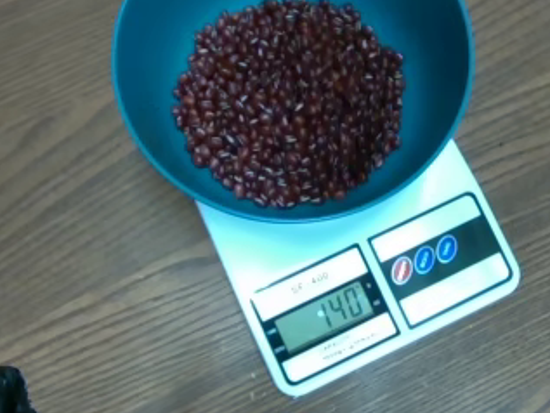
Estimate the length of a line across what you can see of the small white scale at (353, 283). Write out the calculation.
Real size ~ 15.3 cm
Edge pixels: (240, 304), (482, 195)
Apparent size = sqrt((482 - 240)**2 + (304 - 195)**2) = 265 px
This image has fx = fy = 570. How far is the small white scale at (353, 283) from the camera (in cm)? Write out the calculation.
Depth = focal length * real size / apparent size = 570 * 15.3 / 265 = 32.9 cm
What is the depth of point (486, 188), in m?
0.35
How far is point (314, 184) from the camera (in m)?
0.30
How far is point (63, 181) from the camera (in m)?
0.35
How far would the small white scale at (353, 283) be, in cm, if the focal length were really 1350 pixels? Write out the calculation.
Depth = focal length * real size / apparent size = 1350 * 15.3 / 265 = 77.9 cm
